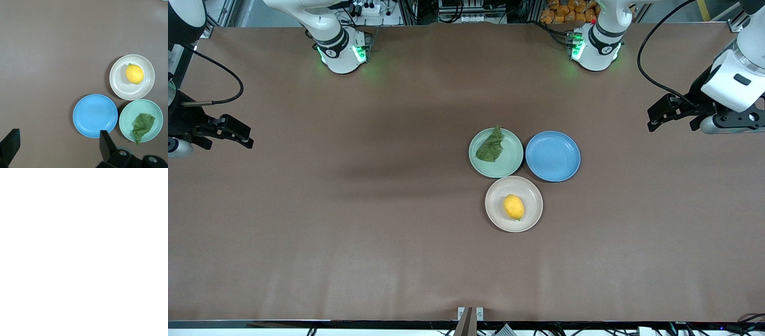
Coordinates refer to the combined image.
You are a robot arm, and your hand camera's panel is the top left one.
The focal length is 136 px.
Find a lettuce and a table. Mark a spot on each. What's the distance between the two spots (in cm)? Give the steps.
Lettuce: at (142, 125), depth ≈ 60.5 cm
Table: at (58, 138), depth ≈ 62.8 cm
Gap across the image ≈ 38.3 cm
Depth gap = 62.8 - 60.5 = 2.3 cm
Distance = sqrt(gap across the image^2 + depth gap^2) = sqrt(38.3^2 + 2.3^2) = 38.4 cm
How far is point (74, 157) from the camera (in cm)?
63.7
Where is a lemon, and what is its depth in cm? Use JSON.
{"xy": [135, 74], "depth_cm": 54.6}
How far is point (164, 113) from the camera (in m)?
0.62
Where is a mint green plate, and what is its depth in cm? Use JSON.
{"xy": [155, 109], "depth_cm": 60.3}
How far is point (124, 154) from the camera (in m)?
0.10
